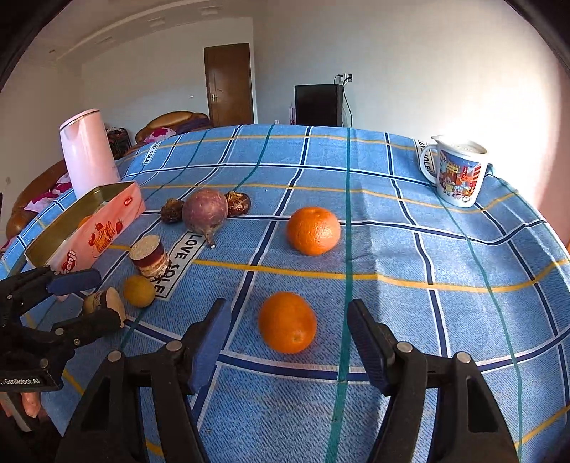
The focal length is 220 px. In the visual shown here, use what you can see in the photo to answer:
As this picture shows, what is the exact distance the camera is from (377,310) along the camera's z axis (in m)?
0.139

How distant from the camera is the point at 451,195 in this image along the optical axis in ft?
0.869

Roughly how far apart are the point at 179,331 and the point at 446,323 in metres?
0.199

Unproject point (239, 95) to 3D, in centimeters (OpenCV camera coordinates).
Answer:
(-93.7, -294.4, 350.8)

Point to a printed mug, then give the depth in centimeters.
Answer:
(458,171), 23.2 centimeters

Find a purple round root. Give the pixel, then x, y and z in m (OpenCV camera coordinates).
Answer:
(206, 214), at (-0.076, -0.029, 0.194)

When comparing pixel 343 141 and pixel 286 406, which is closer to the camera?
pixel 286 406

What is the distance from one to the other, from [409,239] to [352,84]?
1.648m

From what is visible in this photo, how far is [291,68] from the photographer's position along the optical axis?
1.997 m

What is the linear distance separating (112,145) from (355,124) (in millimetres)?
3716

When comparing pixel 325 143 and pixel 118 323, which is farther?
pixel 325 143

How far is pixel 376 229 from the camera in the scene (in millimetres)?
212

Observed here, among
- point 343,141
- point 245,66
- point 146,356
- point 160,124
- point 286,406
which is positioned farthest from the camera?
point 245,66

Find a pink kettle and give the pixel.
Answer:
(89, 151)

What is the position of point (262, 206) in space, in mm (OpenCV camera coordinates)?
(-30, -47, 262)

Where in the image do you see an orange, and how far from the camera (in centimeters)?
[287,322], 11.2 centimeters

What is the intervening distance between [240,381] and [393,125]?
146.7 centimetres

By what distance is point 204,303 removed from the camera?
0.155 meters

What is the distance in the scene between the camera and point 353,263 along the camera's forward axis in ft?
0.586

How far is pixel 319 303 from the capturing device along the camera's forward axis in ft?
0.498

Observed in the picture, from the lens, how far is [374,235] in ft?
0.674
